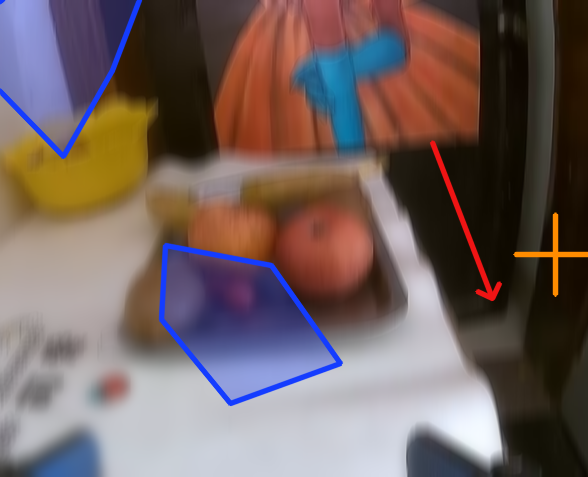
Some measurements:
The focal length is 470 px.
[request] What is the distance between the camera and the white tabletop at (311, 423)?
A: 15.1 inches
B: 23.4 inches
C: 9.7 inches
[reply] C
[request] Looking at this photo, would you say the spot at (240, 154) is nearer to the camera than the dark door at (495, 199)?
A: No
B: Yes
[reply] B
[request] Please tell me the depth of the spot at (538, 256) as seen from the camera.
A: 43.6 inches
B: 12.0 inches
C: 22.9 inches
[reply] A
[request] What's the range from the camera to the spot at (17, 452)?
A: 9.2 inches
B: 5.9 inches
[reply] A
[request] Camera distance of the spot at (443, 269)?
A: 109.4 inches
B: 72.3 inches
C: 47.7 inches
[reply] C
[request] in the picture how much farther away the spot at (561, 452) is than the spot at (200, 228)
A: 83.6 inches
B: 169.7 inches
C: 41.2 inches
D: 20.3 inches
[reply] D
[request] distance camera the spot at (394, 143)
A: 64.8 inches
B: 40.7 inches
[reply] B
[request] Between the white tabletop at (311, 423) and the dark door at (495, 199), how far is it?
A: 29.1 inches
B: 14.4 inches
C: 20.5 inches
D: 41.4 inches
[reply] D
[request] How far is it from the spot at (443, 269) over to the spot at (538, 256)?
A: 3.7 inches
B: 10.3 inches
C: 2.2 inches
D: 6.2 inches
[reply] B
